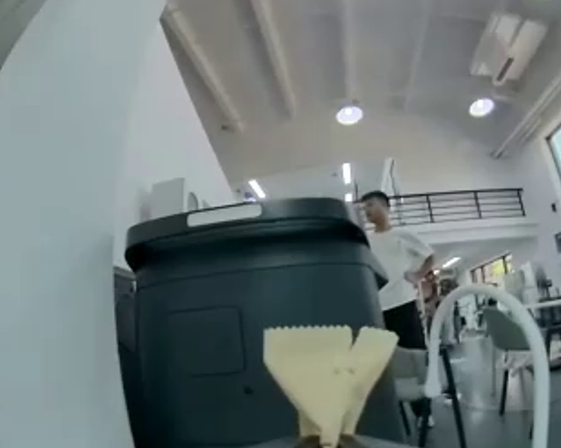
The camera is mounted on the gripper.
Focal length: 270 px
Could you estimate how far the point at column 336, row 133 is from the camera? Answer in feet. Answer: 18.9
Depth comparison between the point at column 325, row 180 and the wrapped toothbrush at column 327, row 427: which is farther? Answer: point at column 325, row 180
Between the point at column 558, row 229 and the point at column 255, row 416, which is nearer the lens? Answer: point at column 255, row 416
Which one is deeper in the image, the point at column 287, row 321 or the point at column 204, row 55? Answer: point at column 204, row 55
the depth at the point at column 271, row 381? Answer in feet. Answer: 1.4
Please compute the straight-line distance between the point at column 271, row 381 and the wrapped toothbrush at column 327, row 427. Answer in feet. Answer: 1.3
